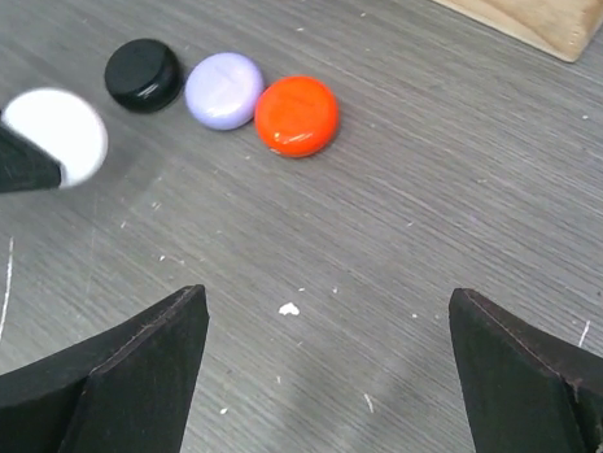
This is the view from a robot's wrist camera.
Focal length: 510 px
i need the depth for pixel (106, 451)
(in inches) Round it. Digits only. 3
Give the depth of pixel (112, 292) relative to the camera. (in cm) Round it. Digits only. 30
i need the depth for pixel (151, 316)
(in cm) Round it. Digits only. 12
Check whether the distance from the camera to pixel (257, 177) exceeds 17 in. No
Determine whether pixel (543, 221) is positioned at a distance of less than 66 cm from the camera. Yes
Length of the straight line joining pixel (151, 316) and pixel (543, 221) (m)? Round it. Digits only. 0.22
